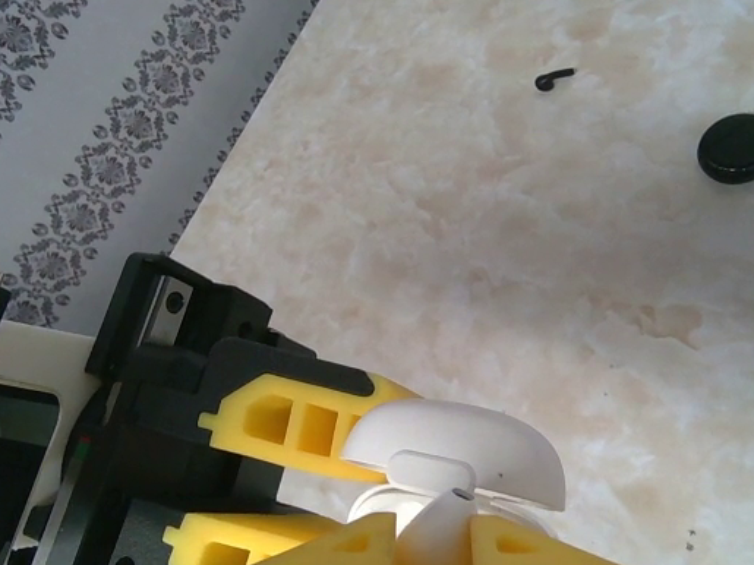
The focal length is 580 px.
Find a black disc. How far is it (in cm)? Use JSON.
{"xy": [740, 148], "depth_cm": 37.7}
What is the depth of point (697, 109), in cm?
41.7
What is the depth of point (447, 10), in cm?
57.3
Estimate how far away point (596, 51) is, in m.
0.475
